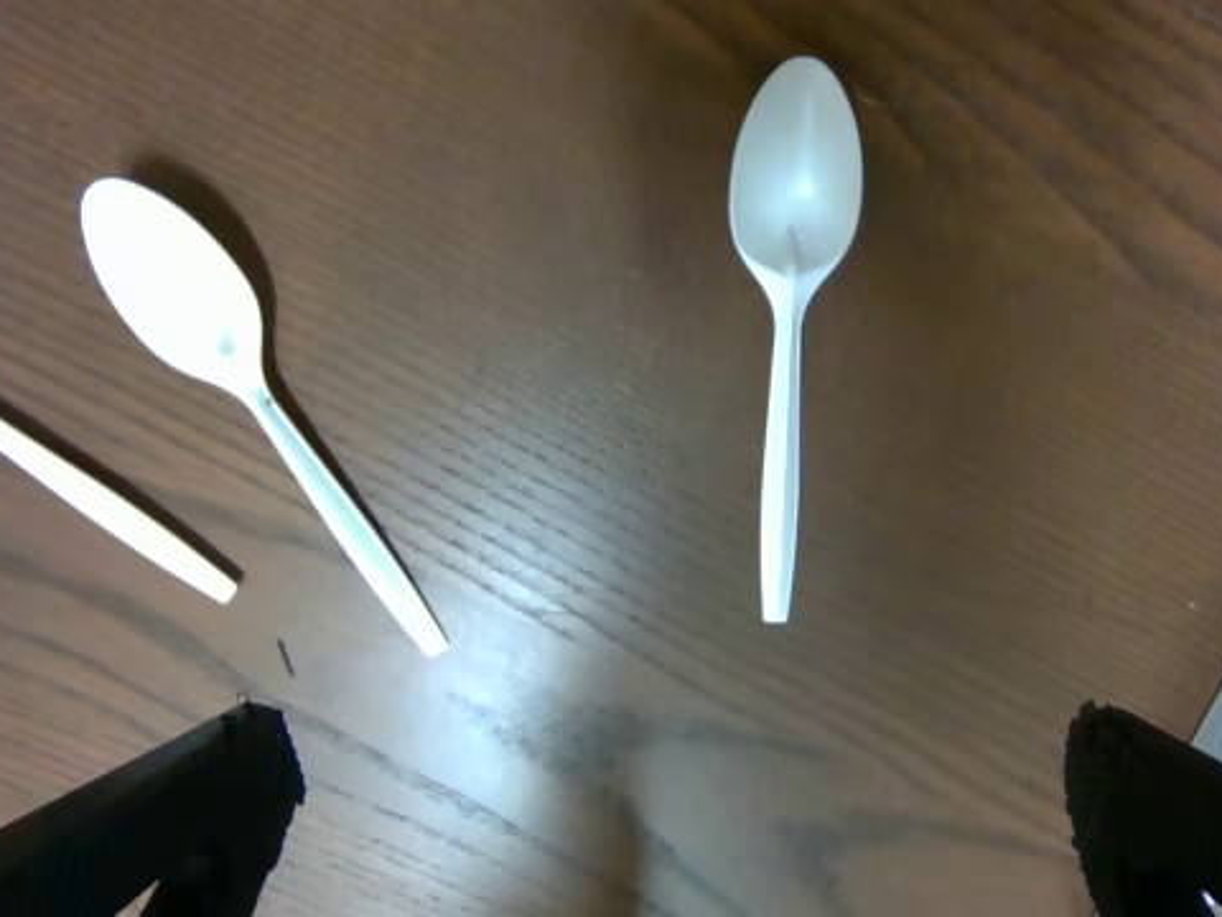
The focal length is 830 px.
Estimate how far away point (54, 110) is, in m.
0.239
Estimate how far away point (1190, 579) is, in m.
0.271
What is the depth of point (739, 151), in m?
0.236
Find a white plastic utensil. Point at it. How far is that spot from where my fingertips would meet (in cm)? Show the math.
Where the fingertips would meet: at (661, 752), depth ~ 9.5 cm
White plastic utensil: at (798, 161), depth ~ 23.3 cm
Ahead = object depth - fingertip depth = 23.3 - 9.5 = 13.8 cm
Right of the fingertips ~ 3.7 cm
Down from the fingertips ~ -11.8 cm
Total distance = sqrt(ahead**2 + right**2 + down**2) = sqrt(13.8**2 + 3.7**2 + (-11.8)**2) = 18.5 cm
